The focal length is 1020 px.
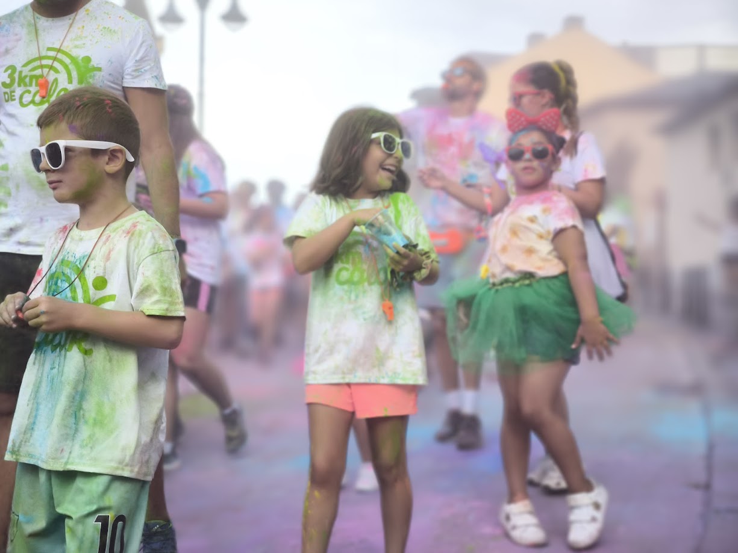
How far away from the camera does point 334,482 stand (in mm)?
3227

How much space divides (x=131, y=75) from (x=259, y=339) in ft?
29.4

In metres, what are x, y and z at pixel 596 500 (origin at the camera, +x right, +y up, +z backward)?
(0.89, -0.88, -4.00)

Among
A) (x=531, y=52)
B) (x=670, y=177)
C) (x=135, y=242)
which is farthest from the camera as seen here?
(x=670, y=177)

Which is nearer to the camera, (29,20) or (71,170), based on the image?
(71,170)

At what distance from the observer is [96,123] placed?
2561mm

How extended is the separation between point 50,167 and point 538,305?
2.07m

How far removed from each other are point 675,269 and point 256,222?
2807 centimetres

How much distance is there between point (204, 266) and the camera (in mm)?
5121

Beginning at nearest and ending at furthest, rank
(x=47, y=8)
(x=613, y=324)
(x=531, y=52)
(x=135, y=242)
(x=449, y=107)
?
(x=135, y=242)
(x=47, y=8)
(x=613, y=324)
(x=449, y=107)
(x=531, y=52)

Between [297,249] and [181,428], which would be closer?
[297,249]

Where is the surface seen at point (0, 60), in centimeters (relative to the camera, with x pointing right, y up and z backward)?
(-112, 66, -310)

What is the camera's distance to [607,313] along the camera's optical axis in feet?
12.9

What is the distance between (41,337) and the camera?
2.55 m

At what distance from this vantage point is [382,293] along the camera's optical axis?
10.9 ft

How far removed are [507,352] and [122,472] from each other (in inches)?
76.1

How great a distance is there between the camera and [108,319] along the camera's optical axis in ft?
7.89

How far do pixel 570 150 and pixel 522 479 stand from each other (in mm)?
1415

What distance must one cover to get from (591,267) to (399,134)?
4.04 ft

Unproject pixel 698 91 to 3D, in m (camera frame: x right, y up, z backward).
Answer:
(10.93, 6.13, -33.88)

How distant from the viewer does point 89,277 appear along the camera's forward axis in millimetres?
2502

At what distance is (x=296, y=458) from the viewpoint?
18.0ft

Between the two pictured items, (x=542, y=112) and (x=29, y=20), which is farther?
(x=542, y=112)
